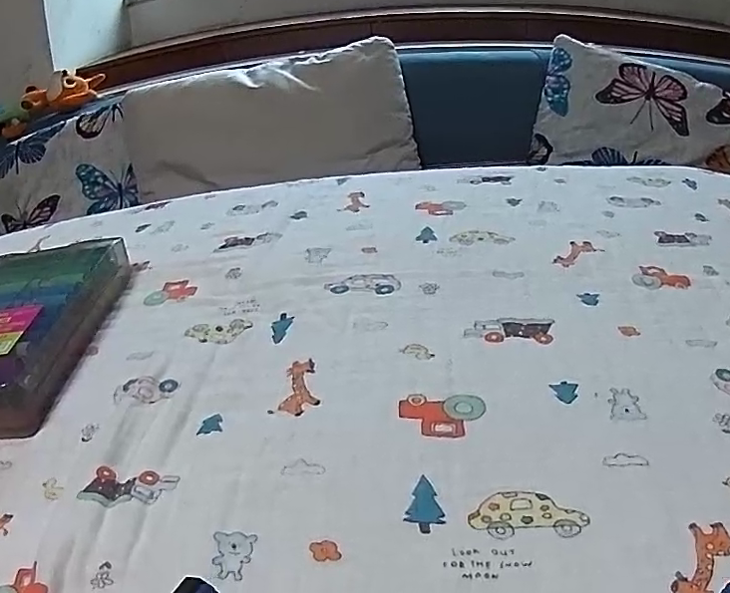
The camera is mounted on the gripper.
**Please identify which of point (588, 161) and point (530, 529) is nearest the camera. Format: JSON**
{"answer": "point (530, 529)"}

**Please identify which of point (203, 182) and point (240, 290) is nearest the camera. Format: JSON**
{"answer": "point (240, 290)"}

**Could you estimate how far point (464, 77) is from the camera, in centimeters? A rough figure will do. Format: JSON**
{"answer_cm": 129}

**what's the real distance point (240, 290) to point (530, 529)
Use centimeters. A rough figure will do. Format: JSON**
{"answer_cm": 30}

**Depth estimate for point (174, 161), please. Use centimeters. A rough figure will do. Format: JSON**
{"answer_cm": 123}

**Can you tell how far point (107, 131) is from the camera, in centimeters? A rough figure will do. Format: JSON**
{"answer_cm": 126}

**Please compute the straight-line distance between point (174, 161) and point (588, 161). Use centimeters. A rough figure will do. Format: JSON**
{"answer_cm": 86}

